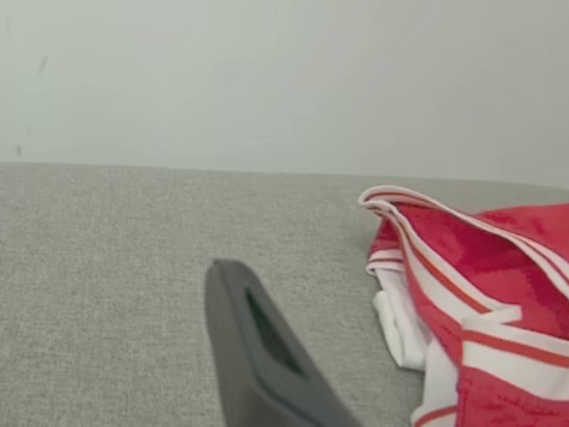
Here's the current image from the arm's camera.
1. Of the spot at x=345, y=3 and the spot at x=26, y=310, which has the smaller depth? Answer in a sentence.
Of the spot at x=345, y=3 and the spot at x=26, y=310, the lower depth value goes to the spot at x=26, y=310.
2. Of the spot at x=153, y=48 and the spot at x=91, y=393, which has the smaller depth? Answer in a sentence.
Of the spot at x=153, y=48 and the spot at x=91, y=393, the lower depth value goes to the spot at x=91, y=393.
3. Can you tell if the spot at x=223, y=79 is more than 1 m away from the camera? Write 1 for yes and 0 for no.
0
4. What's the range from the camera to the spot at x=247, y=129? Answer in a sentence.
The estimated depth of the spot at x=247, y=129 from the camera is 0.713 m.
